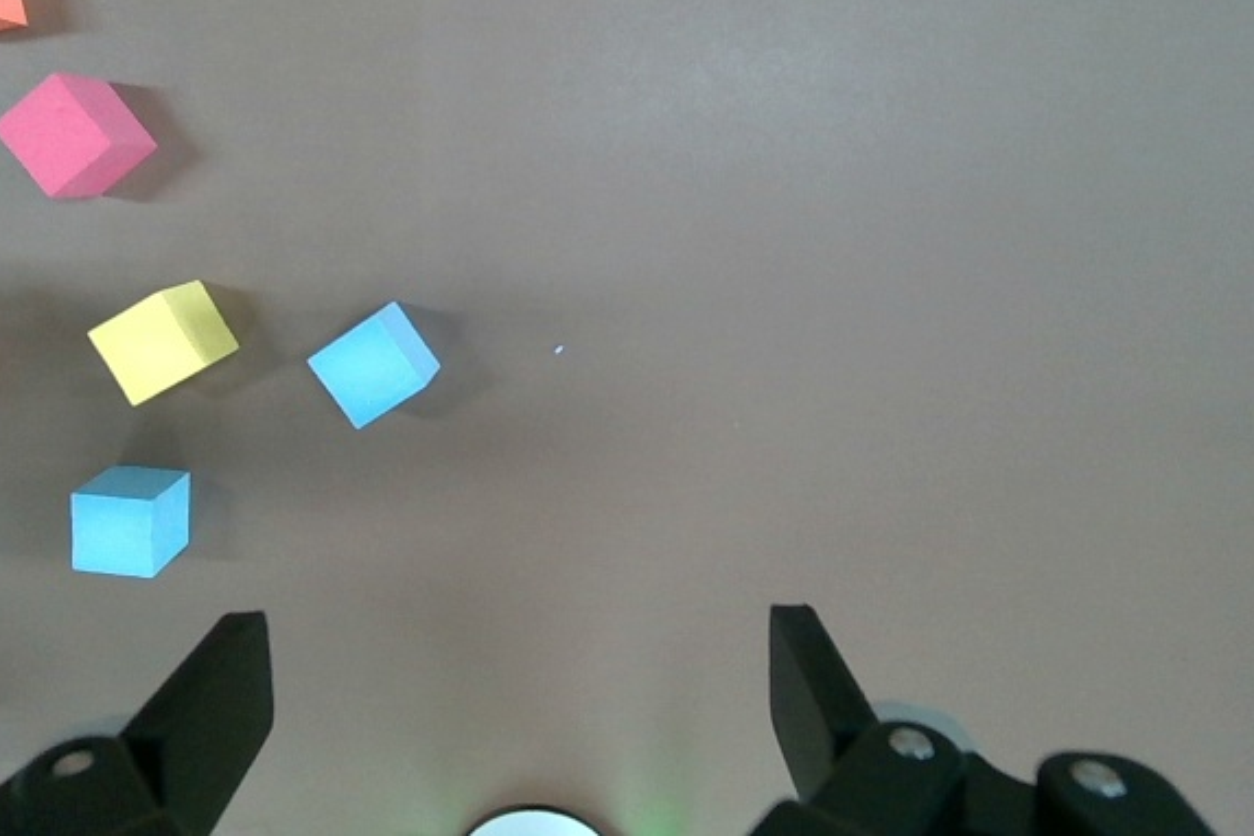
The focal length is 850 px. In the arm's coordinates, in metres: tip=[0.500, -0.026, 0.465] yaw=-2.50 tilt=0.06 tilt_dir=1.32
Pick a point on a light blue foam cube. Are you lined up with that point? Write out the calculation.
Light blue foam cube: pixel (379, 364)
Going straight down, the gripper lands at: (587, 295)
Offset right in the image: about -0.140 m
Offset up in the image: about -0.037 m
Image right, in the arm's axes = (cos(yaw), sin(yaw)) = (cos(-2.50), sin(-2.50)) = (-0.801, -0.598)
Image up, in the arm's axes = (-sin(yaw), cos(yaw)) = (0.598, -0.801)
Move = offset right * image right + offset up * image up = -0.140 * (-0.801, -0.598) + (-0.037) * (0.598, -0.801) = (0.090, 0.113) m
Goal = tip + move = (0.500, -0.026) + (0.090, 0.113) = (0.590, 0.087) m
Length of the move = sqrt(0.090^2 + 0.113^2) = 0.144 m
Lined up (within 0.02 m)? 0.144 >= 0.02, so no
